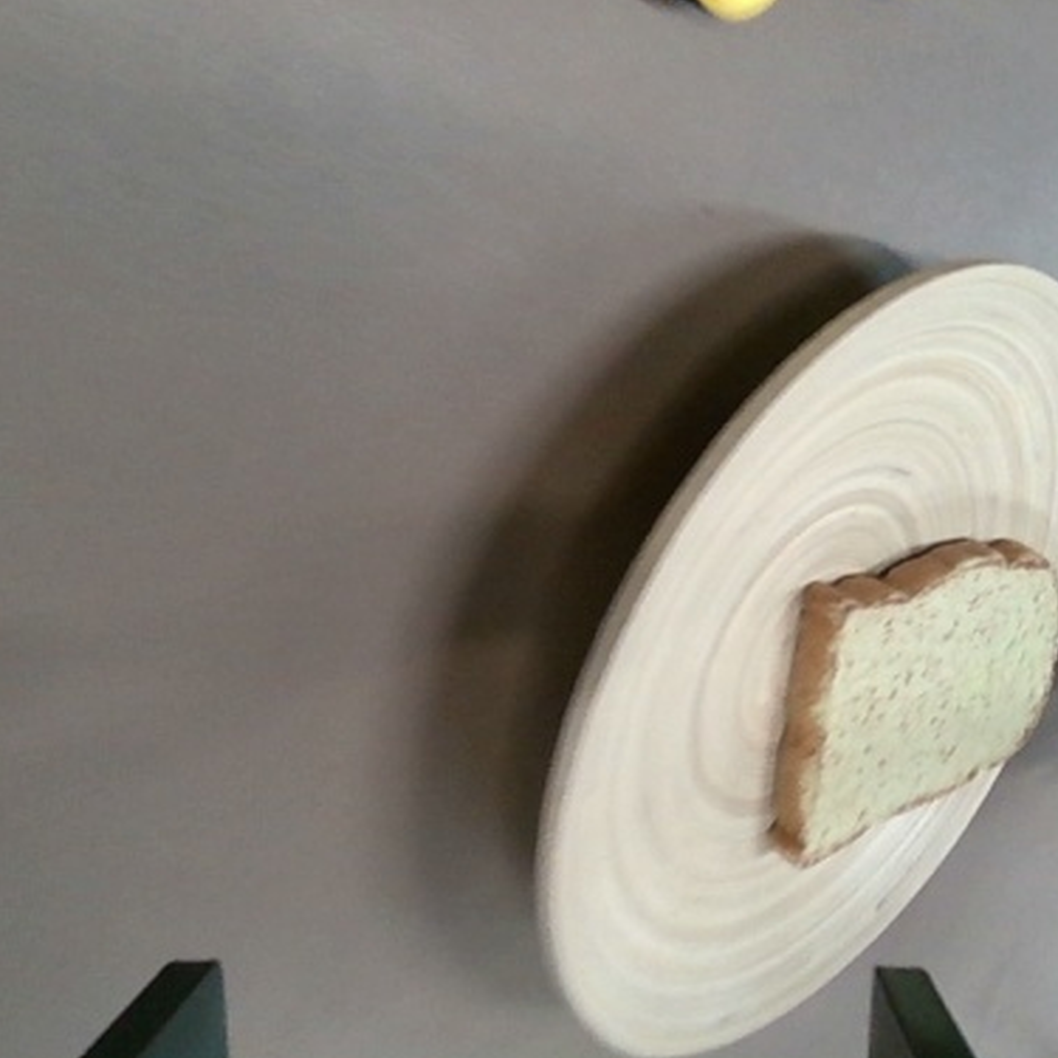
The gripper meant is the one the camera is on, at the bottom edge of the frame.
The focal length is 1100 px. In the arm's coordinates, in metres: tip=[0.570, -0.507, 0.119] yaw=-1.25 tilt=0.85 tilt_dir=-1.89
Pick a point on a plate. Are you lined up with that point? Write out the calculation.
Plate: at (723, 774)
Where the gripper would land if lowered straight down: (192, 689)
Error right in the picture ≈ 0.155 m
Error up in the picture ≈ -0.102 m
Picture right, in the arm's axes = (cos(yaw), sin(yaw)) = (cos(-1.25), sin(-1.25)) = (0.315, -0.949)
Picture up, in the arm's axes = (-sin(yaw), cos(yaw)) = (0.949, 0.315)
Move = error right · picture right + error up · picture up = 0.155 · (0.315, -0.949) + (-0.102) · (0.949, 0.315) = (-0.048, -0.179) m
Target = tip + move = (0.570, -0.507) + (-0.048, -0.179) = (0.522, -0.686) m
Distance to move = √((-0.048)² + (-0.179)²) = 0.185 m
Lined up (within 0.02 m)? 0.185 ≥ 0.02, so no
